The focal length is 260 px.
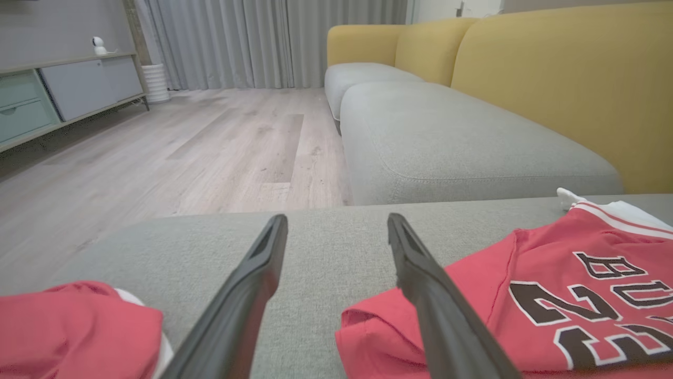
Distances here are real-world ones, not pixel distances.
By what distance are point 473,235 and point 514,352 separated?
0.14m

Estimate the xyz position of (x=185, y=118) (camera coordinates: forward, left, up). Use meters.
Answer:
(2.093, 1.247, 0.680)

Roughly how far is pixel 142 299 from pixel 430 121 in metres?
0.71

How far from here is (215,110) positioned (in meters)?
2.31

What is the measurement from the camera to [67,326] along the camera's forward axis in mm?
162

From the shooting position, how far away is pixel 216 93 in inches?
118.67

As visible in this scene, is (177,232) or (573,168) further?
(573,168)

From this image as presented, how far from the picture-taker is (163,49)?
118.06 inches

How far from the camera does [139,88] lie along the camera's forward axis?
86.56 inches

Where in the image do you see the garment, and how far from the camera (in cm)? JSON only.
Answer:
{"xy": [525, 294], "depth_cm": 20.3}

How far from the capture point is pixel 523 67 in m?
0.89

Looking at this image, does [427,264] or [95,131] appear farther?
[95,131]

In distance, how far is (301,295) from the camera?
220mm

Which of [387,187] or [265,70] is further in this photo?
[265,70]

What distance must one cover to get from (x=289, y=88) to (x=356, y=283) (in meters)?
3.47

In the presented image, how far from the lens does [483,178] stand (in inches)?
19.80

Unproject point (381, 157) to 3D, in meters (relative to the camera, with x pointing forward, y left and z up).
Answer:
(0.593, -0.104, 0.100)

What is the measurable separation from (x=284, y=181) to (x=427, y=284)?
114.2cm
